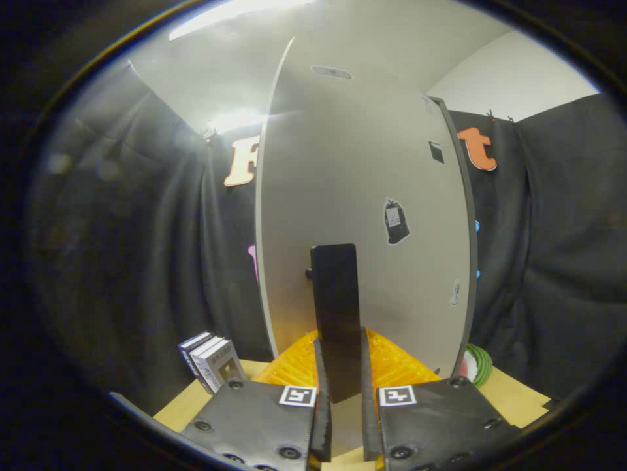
| depth of point (241, 148) | 96.0 cm |
| farther object (point (251, 127) | point (519, 185)) | point (251, 127) |
| point (481, 263) depth value | 67.3 cm |
| distance from point (487, 350) to point (251, 127) | 185.4 cm |
| more remote of point (222, 137) and point (487, 350) | point (222, 137) |
